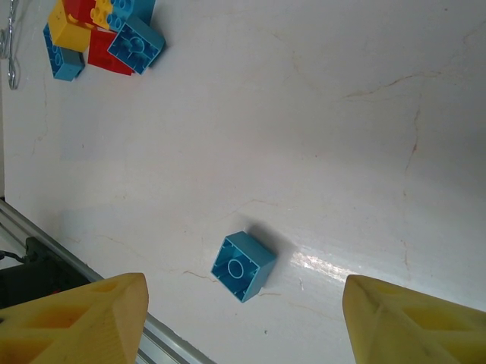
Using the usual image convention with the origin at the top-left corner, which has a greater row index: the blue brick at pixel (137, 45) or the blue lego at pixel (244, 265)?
The blue lego.
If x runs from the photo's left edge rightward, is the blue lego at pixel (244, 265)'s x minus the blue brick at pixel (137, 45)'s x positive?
Yes.
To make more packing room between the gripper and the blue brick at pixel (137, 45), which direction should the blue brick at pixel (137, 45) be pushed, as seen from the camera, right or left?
Left.
